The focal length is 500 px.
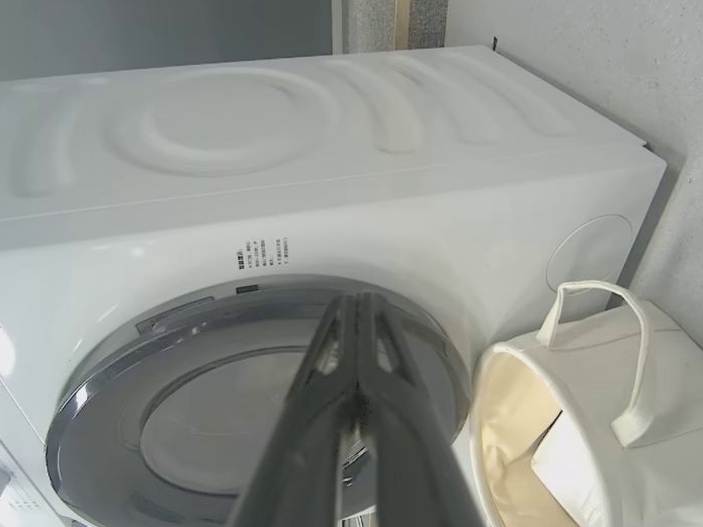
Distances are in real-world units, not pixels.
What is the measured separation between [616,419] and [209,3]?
3.726ft

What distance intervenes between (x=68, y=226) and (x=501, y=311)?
0.43 m

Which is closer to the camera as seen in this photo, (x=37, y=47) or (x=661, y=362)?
(x=661, y=362)

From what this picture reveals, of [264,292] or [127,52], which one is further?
[127,52]

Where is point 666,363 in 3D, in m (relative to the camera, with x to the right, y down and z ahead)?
(0.322, 0.103, 0.509)

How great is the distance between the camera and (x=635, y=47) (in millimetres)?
627

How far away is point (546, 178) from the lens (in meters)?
0.50

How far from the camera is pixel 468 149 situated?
0.55 meters

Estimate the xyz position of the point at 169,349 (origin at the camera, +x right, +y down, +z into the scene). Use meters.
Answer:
(-0.163, 0.077, 0.455)

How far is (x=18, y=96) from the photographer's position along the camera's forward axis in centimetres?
65.3

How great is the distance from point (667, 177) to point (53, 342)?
2.296 feet

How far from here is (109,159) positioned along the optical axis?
513 mm

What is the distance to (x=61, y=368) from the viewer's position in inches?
19.16

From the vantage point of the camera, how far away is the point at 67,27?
105.8cm

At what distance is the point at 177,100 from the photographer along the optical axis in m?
0.64

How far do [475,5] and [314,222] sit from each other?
2.542ft

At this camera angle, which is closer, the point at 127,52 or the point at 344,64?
the point at 344,64

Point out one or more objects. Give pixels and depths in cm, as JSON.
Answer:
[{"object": "basket", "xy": [686, 449], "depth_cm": 44.1}]
